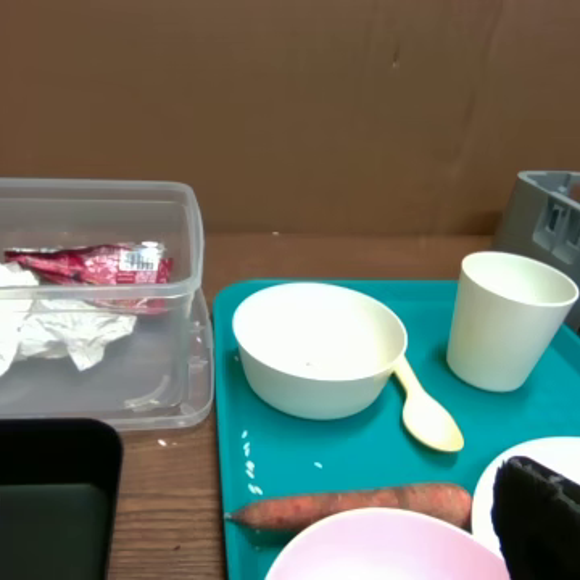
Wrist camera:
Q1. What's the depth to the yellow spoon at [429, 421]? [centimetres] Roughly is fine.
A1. 34

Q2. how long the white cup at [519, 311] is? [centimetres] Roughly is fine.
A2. 10

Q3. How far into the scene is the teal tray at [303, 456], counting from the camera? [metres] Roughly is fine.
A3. 0.32

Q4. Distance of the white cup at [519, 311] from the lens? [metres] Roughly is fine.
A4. 0.33

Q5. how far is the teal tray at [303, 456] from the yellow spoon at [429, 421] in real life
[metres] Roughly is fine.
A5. 0.09

